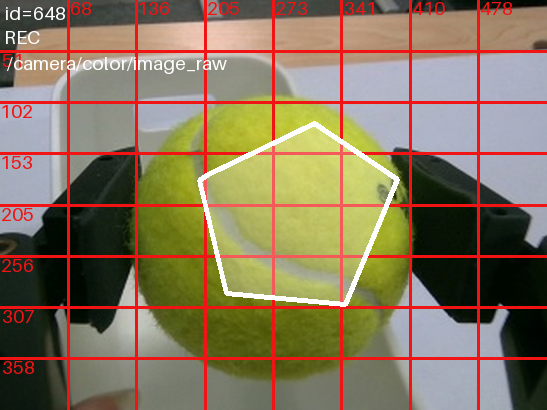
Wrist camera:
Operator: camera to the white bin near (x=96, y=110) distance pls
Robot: Roughly 163 millimetres.
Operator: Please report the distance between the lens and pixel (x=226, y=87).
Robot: Roughly 175 millimetres.
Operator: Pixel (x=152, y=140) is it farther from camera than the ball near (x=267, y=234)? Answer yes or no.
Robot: Yes.
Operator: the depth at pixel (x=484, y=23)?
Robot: Roughly 456 millimetres.
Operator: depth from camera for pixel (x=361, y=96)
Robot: Roughly 312 millimetres.
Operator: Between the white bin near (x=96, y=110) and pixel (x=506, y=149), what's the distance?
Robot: Roughly 305 millimetres.
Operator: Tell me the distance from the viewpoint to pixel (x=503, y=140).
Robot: Roughly 316 millimetres.
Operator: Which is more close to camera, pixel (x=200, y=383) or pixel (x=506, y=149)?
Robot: Pixel (x=200, y=383).
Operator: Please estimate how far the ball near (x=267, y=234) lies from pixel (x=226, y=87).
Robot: Roughly 133 millimetres.
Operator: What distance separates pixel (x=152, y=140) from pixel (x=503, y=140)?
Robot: Roughly 279 millimetres.
